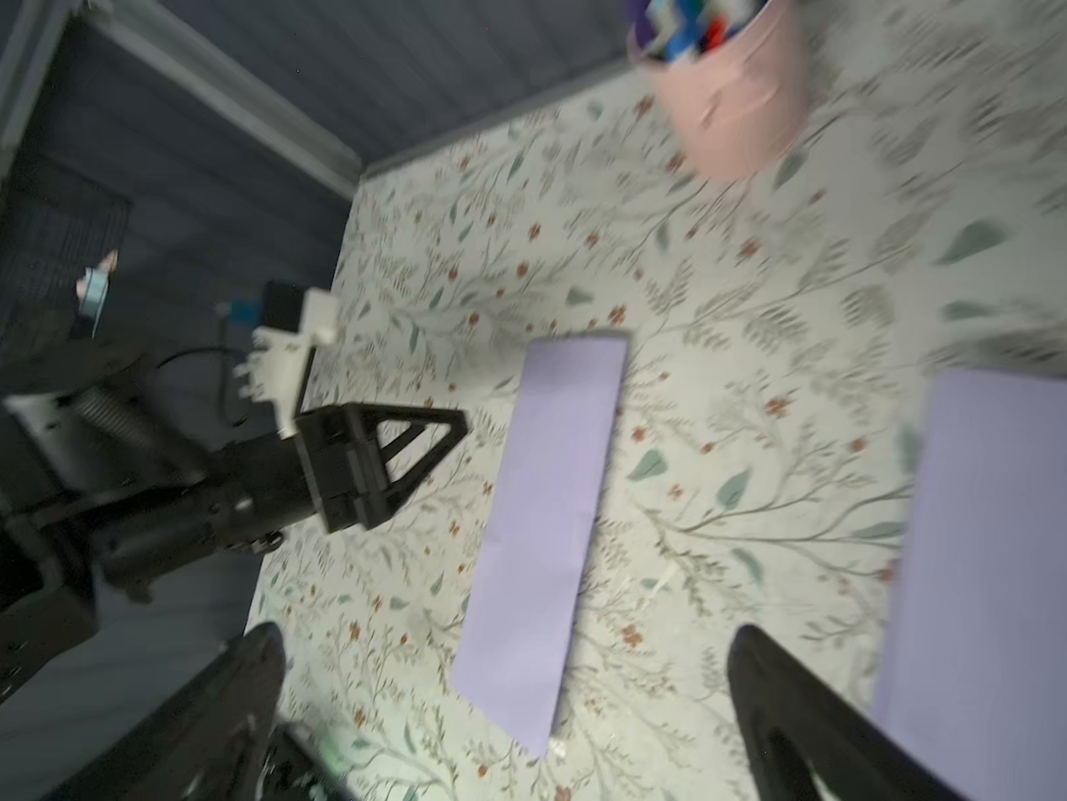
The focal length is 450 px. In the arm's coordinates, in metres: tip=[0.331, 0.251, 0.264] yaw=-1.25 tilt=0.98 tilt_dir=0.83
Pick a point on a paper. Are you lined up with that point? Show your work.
Paper: at (544, 528)
Where the gripper would land if lowered straight down: (750, 596)
Error right in the image ≈ -0.156 m
Error up in the image ≈ 0.047 m
Image right, in the arm's axes = (cos(yaw), sin(yaw)) = (cos(-1.25), sin(-1.25)) = (0.315, -0.949)
Image up, in the arm's axes = (-sin(yaw), cos(yaw)) = (0.949, 0.315)
Move = error right · image right + error up · image up = -0.156 · (0.315, -0.949) + 0.047 · (0.949, 0.315) = (-0.005, 0.163) m
Target = tip + move = (0.331, 0.251) + (-0.005, 0.163) = (0.326, 0.414) m
Distance to move = √((-0.005)² + 0.163²) = 0.163 m
Lined up (within 0.02 m)? 0.163 ≥ 0.02, so no
